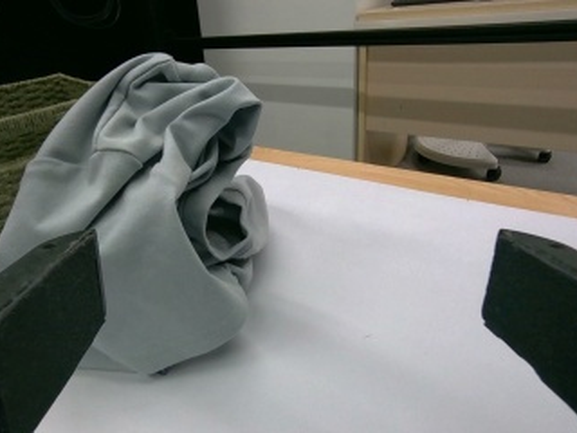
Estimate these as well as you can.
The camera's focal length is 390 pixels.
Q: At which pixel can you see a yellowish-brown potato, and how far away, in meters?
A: Not visible.
Q: Based on this photo, what's the distance between pixel 451,132 and pixel 186,253?
A: 1.413 metres.
Q: Estimate the distance between the camera and pixel 329,163.
A: 0.570 metres.
Q: Give the pixel coordinates of any garment.
A: 146,181
